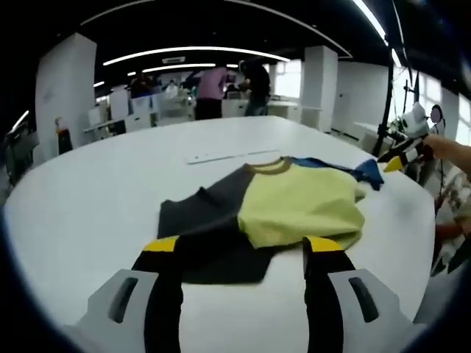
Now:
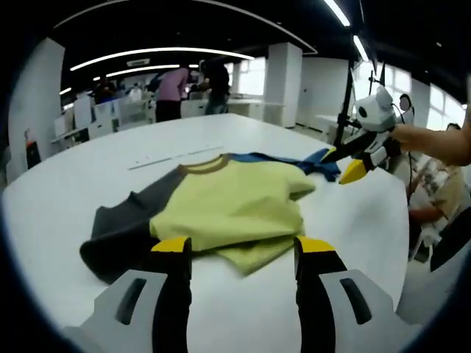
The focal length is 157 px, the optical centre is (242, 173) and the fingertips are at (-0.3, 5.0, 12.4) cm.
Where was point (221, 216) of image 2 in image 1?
[300, 214]
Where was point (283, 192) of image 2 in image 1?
[352, 196]
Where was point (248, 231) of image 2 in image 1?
[322, 228]
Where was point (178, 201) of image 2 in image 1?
[254, 199]
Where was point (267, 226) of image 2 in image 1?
[339, 225]
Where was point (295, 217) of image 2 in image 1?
[359, 218]
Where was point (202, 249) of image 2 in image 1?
[289, 243]
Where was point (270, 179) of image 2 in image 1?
[338, 184]
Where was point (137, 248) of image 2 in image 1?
[226, 244]
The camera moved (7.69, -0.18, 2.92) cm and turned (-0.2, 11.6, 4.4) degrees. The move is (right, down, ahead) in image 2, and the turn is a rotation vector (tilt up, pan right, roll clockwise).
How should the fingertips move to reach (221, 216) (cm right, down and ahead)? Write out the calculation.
Match in image 1: (300, 214)
Lens distortion: too large to triangulate
Depth ≈ 19.8 cm
Right of the camera ≈ -2.7 cm
Down from the camera ≈ 5.6 cm
From the fingertips = (right, down, depth) - fingertips = (-2.7, 5.6, 19.8) - (-0.3, 5.0, 12.4) = (-2.4, 0.6, 7.4) cm
Would the fingertips close on that exact spot? no
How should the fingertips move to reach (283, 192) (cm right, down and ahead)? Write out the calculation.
Match in image 1: (352, 196)
Lens distortion: too large to triangulate
Depth ≈ 20.2 cm
Right of the camera ≈ 5.5 cm
Down from the camera ≈ 2.5 cm
From the fingertips = (right, down, depth) - fingertips = (5.5, 2.5, 20.2) - (-0.3, 5.0, 12.4) = (5.8, -2.5, 7.8) cm
Would the fingertips close on that exact spot? no
